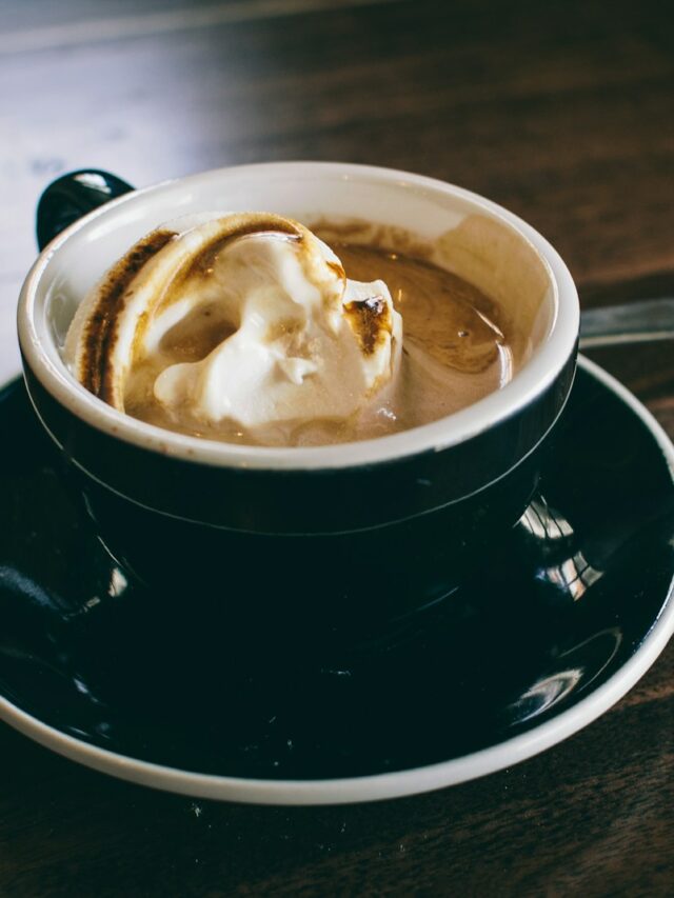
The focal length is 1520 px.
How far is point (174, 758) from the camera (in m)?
0.259
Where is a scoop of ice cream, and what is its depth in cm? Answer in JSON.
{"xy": [236, 326], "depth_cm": 31.1}
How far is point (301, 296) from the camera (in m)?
0.302
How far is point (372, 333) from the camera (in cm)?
30.2
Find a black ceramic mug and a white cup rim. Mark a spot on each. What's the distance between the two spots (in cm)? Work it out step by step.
Black ceramic mug: pixel (305, 499), depth ≈ 25.7 cm
White cup rim: pixel (338, 452), depth ≈ 25.6 cm
Gap across the image ≈ 1.0 cm
Depth gap = 25.7 − 25.6 = 0.1 cm
Distance = √(gap across the image² + depth gap²) = √(1.0² + 0.1²) = 1.0 cm
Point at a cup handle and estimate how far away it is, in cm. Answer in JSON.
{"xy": [75, 200], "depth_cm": 34.6}
